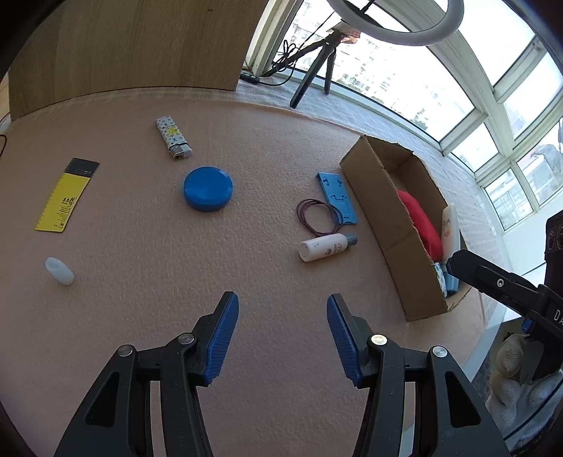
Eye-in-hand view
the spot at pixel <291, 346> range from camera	17 centimeters
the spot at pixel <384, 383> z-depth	5 centimeters
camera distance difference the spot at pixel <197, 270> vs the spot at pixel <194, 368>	11 centimeters
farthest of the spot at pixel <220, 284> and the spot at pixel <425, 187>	the spot at pixel <425, 187>
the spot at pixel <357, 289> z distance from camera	23 centimeters
